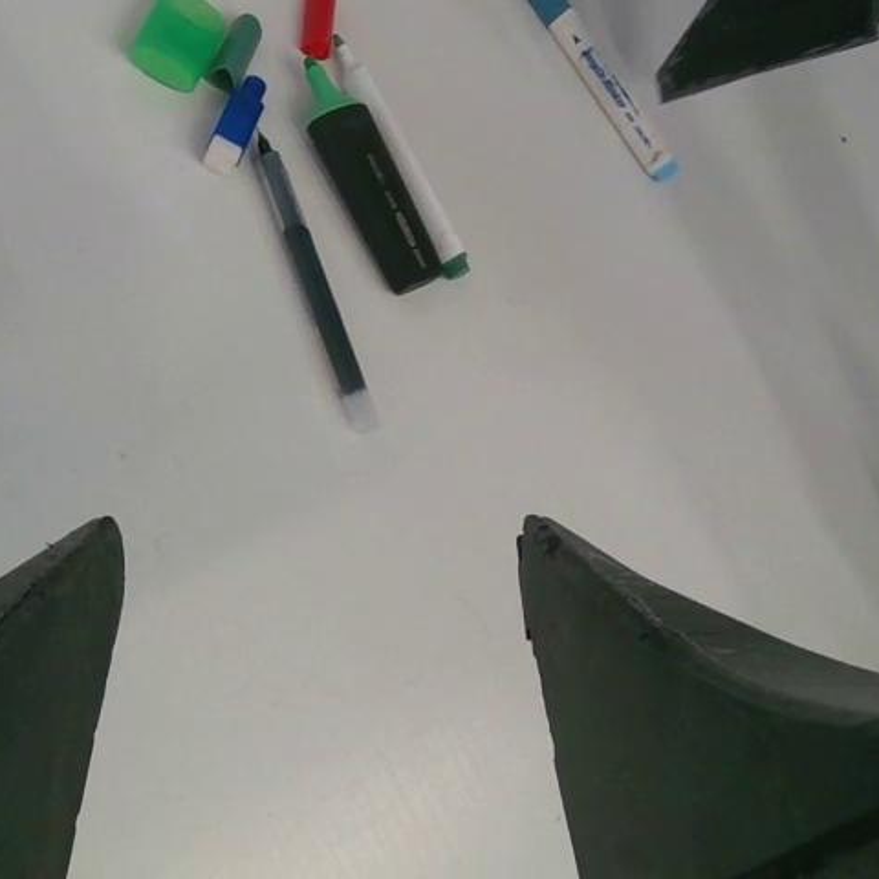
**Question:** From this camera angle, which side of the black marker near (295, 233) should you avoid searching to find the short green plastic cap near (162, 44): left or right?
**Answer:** Right

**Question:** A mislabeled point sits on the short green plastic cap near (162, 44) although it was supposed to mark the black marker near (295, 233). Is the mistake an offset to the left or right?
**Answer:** Left

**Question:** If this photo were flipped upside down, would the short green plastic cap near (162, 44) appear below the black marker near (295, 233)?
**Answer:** Yes

